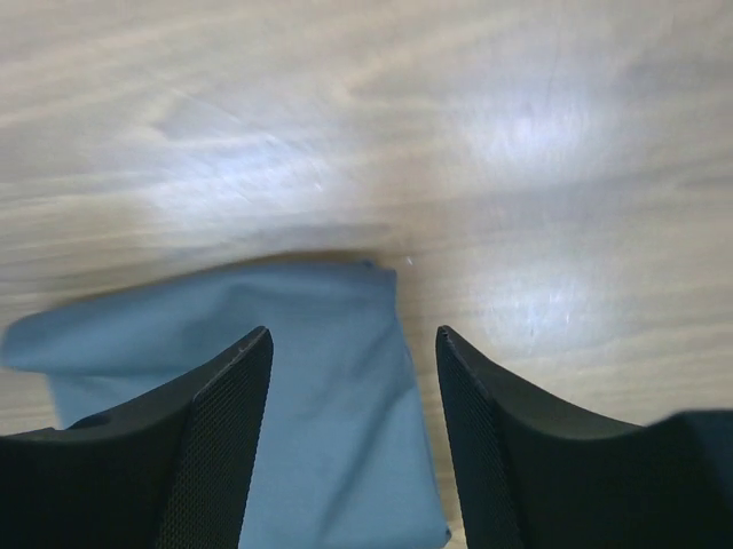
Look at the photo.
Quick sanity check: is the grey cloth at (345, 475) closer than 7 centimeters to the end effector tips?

no

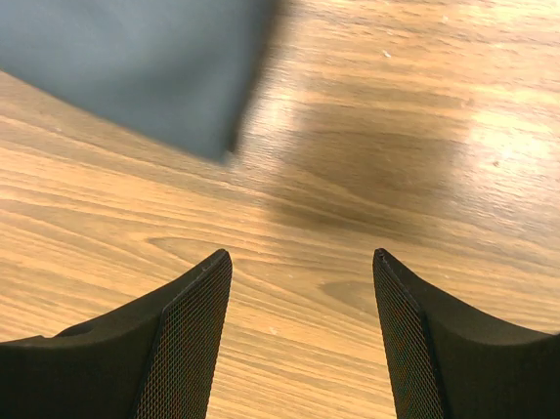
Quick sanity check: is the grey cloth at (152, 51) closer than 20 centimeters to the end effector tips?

yes

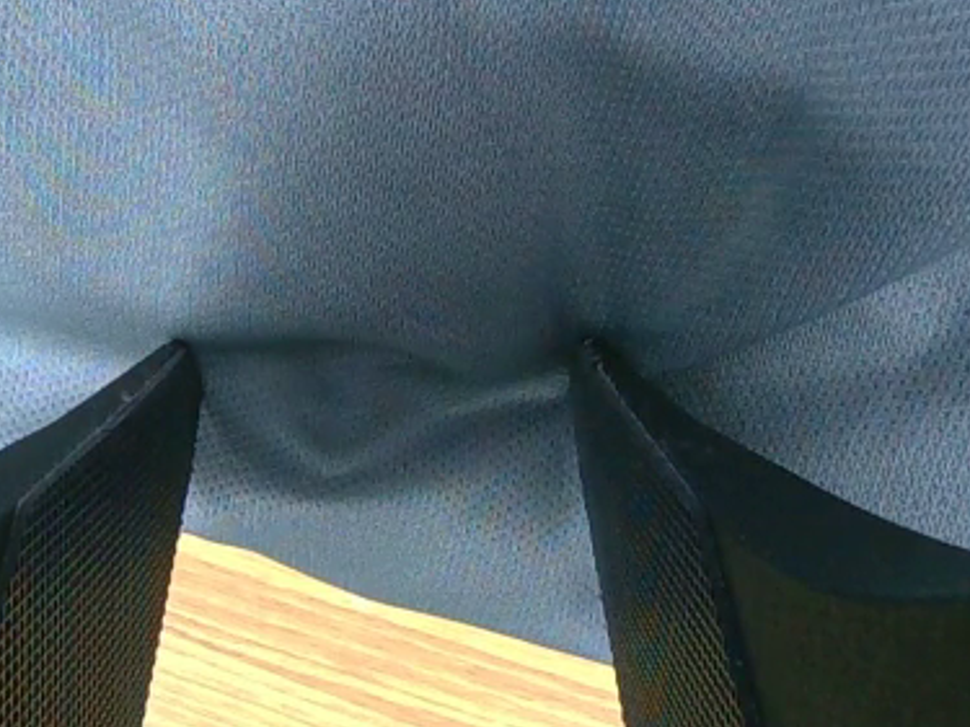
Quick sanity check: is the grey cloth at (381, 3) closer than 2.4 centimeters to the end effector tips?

no

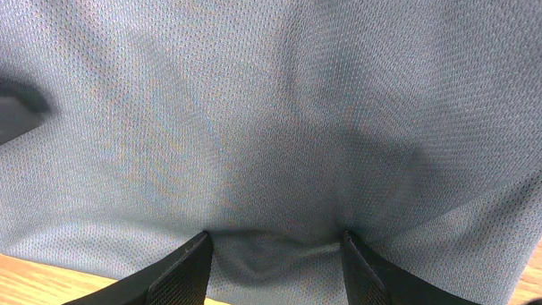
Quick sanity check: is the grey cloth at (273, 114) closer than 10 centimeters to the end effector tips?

yes

